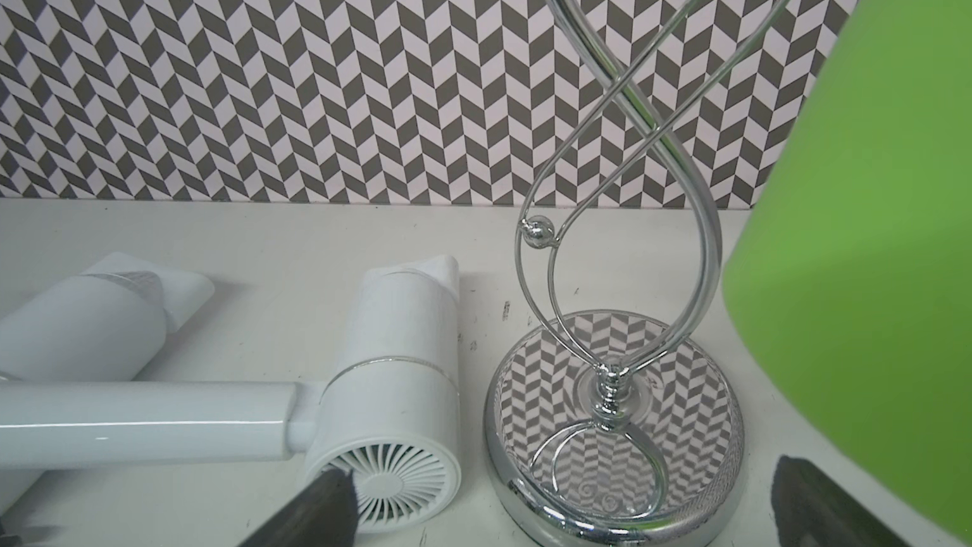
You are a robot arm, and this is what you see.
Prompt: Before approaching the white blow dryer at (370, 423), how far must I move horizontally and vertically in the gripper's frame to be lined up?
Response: left 7.5 centimeters; down 6.4 centimeters

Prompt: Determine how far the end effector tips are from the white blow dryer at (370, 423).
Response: 12.1 centimeters

